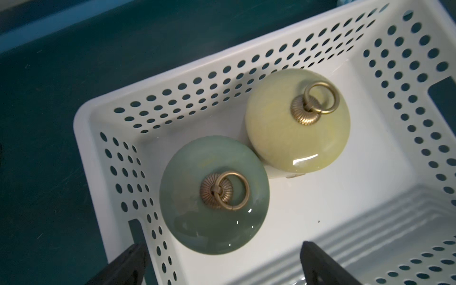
Q: How far to the left or right of where the gripper is pointing is the white perforated basket near (81, 118)?
A: 11.0 cm left, roughly.
Q: How far off is the green tea canister near (214, 197) from the fingertips in each gripper direction?
A: Shift 0.7 cm left, 1.9 cm up and 1.8 cm forward.
Q: Which way is the yellow tea canister near (296, 121), left or right of the gripper jaws?
A: Right, judging by the image.
